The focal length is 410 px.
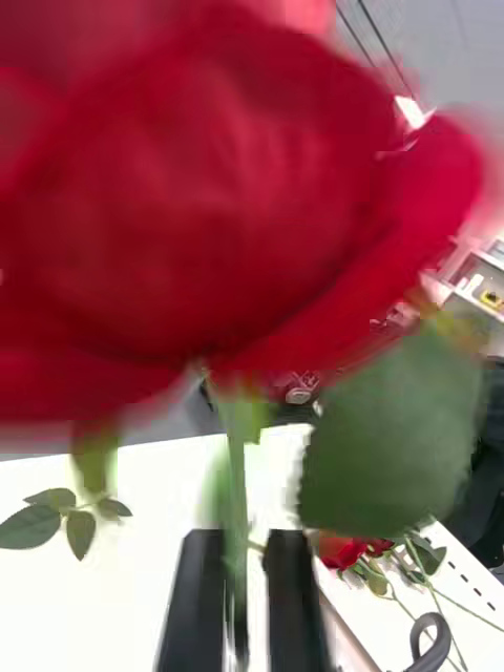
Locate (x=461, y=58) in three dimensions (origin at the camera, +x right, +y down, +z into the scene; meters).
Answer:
(1.711, -2.252, 3.289)

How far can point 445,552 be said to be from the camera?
705 mm

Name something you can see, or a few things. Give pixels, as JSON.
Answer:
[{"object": "rose", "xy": [211, 211]}]

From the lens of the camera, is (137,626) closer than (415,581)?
Yes

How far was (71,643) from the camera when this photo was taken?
376 mm

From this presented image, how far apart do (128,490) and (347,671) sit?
0.36 metres

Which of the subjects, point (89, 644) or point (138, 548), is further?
point (138, 548)

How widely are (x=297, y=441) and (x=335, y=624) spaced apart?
42.3 cm

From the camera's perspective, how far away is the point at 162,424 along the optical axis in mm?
1995

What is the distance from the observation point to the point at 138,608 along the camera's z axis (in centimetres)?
43.5

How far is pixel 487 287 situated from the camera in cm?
547.1

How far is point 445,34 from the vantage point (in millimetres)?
3253

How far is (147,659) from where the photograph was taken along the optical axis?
1.307ft

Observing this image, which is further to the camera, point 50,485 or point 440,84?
point 440,84

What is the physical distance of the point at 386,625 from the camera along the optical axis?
0.60m

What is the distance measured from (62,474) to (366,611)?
47.8 centimetres

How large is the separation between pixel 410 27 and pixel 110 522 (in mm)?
4351

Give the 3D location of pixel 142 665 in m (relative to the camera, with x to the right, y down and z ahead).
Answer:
(-0.103, 0.317, 0.391)
